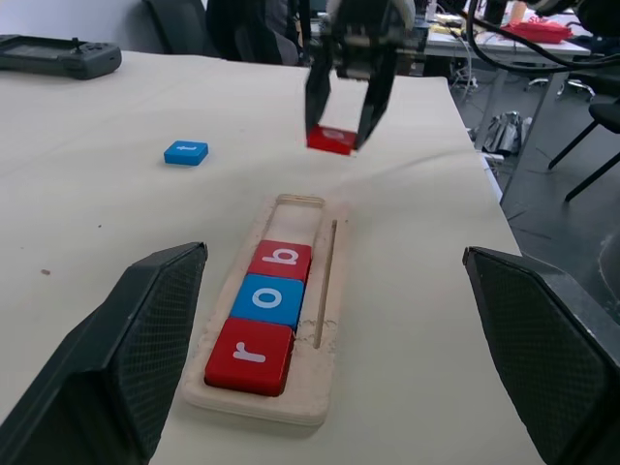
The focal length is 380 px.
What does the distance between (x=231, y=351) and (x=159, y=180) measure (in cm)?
18.8

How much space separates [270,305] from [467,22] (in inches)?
11.42

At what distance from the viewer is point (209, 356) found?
151mm

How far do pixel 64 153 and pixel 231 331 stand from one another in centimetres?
27.0

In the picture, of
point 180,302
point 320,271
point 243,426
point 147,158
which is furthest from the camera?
point 147,158

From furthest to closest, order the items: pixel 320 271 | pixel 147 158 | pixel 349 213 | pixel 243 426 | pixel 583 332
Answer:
1. pixel 147 158
2. pixel 349 213
3. pixel 320 271
4. pixel 243 426
5. pixel 583 332

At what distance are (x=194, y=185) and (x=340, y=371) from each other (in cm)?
19.0

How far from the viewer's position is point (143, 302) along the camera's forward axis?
0.217 feet

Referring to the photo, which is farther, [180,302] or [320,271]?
[320,271]

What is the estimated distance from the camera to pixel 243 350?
6.07 inches

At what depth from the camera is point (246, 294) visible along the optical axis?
7.11 inches

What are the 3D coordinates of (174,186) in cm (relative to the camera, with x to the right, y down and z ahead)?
(-10.2, -3.7, 28.8)

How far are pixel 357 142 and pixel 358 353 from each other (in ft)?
0.532

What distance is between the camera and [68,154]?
12.94 inches

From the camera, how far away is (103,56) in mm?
551

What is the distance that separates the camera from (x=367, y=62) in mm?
259

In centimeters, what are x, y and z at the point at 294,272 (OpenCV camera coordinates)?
(-0.8, 1.9, 19.6)

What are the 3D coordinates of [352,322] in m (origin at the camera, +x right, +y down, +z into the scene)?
(0.020, 0.042, 0.183)

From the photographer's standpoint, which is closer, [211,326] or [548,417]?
[548,417]

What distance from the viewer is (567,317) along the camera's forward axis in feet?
0.212

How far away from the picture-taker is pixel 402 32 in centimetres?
24.6

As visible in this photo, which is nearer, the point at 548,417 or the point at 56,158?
the point at 548,417

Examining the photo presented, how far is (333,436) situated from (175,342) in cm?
8.5
